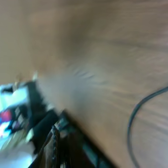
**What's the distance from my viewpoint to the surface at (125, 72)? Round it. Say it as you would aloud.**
twenty-eight centimetres

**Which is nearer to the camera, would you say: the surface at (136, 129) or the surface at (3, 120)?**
the surface at (136, 129)

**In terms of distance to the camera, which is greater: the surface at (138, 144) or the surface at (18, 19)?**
the surface at (18, 19)

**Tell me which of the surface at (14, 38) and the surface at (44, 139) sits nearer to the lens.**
the surface at (44, 139)

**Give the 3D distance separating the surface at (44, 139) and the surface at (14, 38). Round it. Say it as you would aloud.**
sixty centimetres

